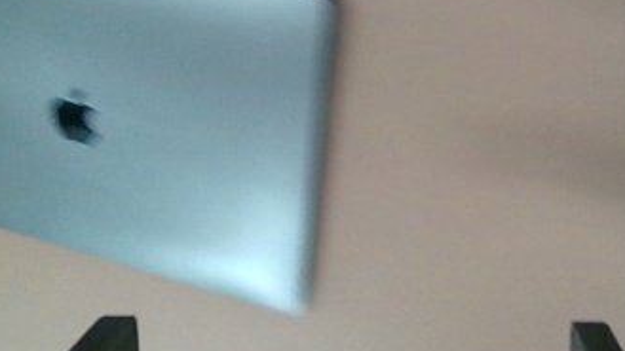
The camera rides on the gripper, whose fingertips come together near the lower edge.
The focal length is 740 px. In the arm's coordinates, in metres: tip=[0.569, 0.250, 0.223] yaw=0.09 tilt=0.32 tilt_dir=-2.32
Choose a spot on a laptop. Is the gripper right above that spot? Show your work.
Laptop: pixel (103, 95)
Spot straight below the gripper: (492, 44)
Error right in the picture ≈ -0.226 m
Error up in the picture ≈ -0.043 m
Picture right, in the arm's axes = (cos(yaw), sin(yaw)) = (cos(0.09), sin(0.09)) = (0.996, 0.090)
Picture up, in the arm's axes = (-sin(yaw), cos(yaw)) = (-0.090, 0.996)
Move = error right × picture right + error up × picture up = -0.226 × (0.996, 0.090) + (-0.043) × (-0.090, 0.996) = (-0.221, -0.063) m
Target = tip + move = (0.569, 0.250) + (-0.221, -0.063) = (0.348, 0.187) m
Distance to move = √((-0.221)² + (-0.063)²) = 0.230 m
Lined up (within 0.02 m)? 0.230 ≥ 0.02, so no
